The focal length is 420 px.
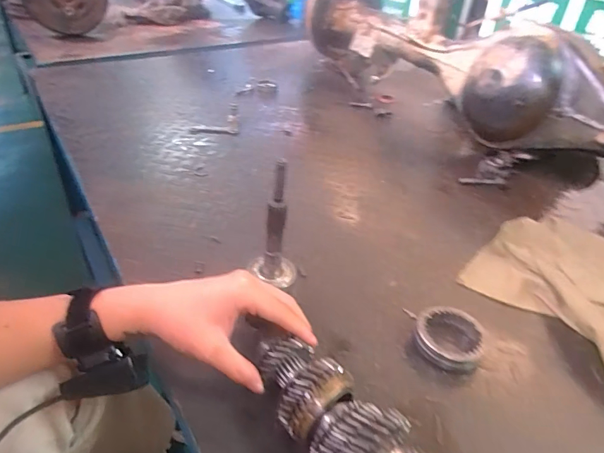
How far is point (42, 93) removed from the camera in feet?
3.131

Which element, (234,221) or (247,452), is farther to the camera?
(234,221)

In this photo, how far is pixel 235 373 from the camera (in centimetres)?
34.5

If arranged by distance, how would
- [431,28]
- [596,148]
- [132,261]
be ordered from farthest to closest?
1. [431,28]
2. [596,148]
3. [132,261]

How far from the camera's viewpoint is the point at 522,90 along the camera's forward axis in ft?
2.284

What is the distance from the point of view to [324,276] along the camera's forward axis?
52.6 cm

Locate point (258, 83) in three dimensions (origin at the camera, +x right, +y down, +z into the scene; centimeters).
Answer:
(-11.6, -37.1, 108.7)

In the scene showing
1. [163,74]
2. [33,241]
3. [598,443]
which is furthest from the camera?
[33,241]

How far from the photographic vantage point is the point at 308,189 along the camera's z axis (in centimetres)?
71.2

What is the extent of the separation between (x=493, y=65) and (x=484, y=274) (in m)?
0.387

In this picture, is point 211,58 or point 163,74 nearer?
point 163,74

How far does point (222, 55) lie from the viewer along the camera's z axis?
1.322 metres

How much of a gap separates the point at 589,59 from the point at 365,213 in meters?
0.415

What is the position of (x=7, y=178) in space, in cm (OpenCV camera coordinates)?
(-142.2, -23.2, 195.3)

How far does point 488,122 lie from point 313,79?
557 millimetres

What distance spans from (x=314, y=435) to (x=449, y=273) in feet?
1.025

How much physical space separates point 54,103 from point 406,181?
763 mm

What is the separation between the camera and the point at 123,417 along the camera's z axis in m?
0.535

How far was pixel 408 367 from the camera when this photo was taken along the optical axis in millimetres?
435

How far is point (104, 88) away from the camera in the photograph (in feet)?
3.271

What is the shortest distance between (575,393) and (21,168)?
7.485ft

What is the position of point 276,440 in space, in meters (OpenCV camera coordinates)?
(-0.022, 0.182, 0.356)

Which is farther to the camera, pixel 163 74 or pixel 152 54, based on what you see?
pixel 152 54
